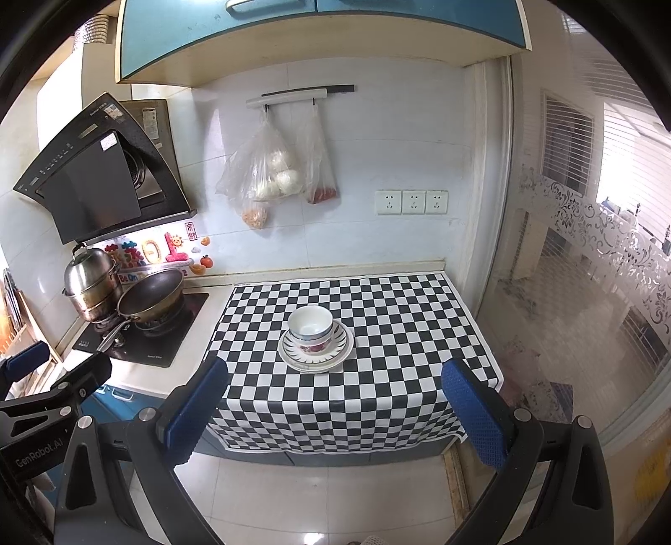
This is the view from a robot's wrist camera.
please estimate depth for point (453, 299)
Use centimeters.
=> Point (453, 299) lies at roughly 85.6cm from the camera.
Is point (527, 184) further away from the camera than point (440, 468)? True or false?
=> false
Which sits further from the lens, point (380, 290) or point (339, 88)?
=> In terms of distance to the camera, between point (339, 88) and point (380, 290) the larger belongs to point (380, 290).
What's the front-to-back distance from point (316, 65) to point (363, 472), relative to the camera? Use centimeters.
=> The difference in camera distance, point (363, 472) minus point (316, 65), is 42.1cm.
